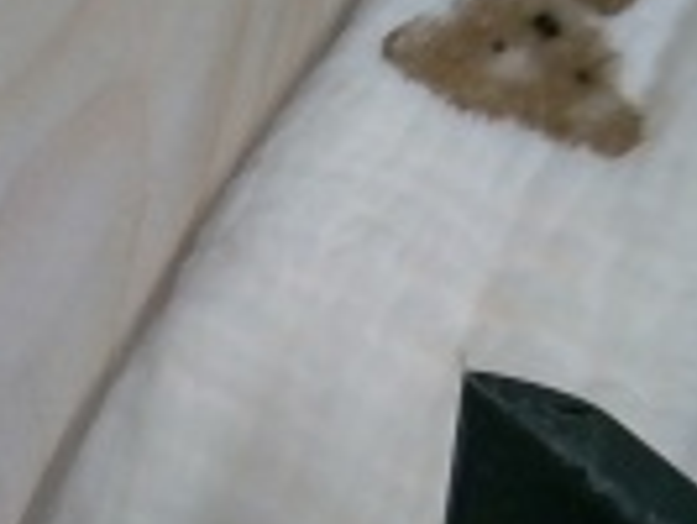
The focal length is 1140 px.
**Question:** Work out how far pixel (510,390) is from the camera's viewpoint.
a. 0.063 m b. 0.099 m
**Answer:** b

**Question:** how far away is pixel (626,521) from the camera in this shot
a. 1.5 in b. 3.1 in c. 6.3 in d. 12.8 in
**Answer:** b

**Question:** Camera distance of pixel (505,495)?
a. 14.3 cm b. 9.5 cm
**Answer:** b

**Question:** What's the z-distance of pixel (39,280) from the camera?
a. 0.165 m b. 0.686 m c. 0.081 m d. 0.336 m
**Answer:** a

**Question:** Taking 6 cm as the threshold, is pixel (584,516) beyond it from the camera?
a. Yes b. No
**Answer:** a

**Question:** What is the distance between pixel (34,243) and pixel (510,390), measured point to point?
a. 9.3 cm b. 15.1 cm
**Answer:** a

